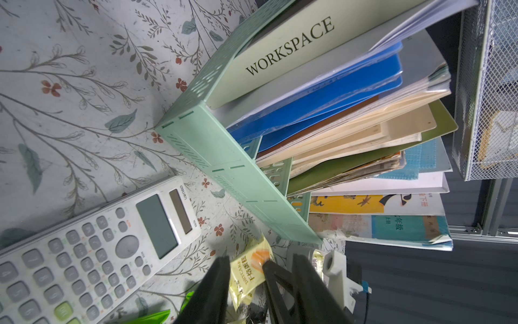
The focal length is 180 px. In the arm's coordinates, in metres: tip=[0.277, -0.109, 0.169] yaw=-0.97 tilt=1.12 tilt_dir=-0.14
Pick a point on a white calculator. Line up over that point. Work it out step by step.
White calculator: at (72, 271)
Spot straight below the gripper: (139, 241)
Offset right in the picture ≈ -0.043 m
Offset up in the picture ≈ -0.015 m
Picture right, in the arm's axes = (cos(yaw), sin(yaw)) = (cos(-0.97), sin(-0.97)) = (0.565, -0.825)
Picture up, in the arm's axes = (-sin(yaw), cos(yaw)) = (0.825, 0.565)
Move = offset right * picture right + offset up * picture up = -0.043 * (0.565, -0.825) + (-0.015) * (0.825, 0.565) = (-0.037, 0.027) m
New position = tip + move = (0.277, -0.109) + (-0.037, 0.027) = (0.240, -0.082) m
Length of the move = sqrt((-0.037)^2 + 0.027^2) = 0.046 m
Lined up to begin with (within 0.02 m)? 0.046 >= 0.02, so no
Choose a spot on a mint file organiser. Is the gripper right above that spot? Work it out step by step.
Mint file organiser: at (191, 130)
Spot straight below the gripper: (139, 241)
Offset right in the picture ≈ 0.017 m
Offset up in the picture ≈ 0.103 m
Picture right, in the arm's axes = (cos(yaw), sin(yaw)) = (cos(-0.97), sin(-0.97)) = (0.565, -0.825)
Picture up, in the arm's axes = (-sin(yaw), cos(yaw)) = (0.825, 0.565)
Move = offset right * picture right + offset up * picture up = 0.017 * (0.565, -0.825) + 0.103 * (0.825, 0.565) = (0.095, 0.044) m
New position = tip + move = (0.277, -0.109) + (0.095, 0.044) = (0.372, -0.065) m
Length of the move = sqrt(0.095^2 + 0.044^2) = 0.105 m
Lined up (within 0.02 m)? 0.105 >= 0.02, so no
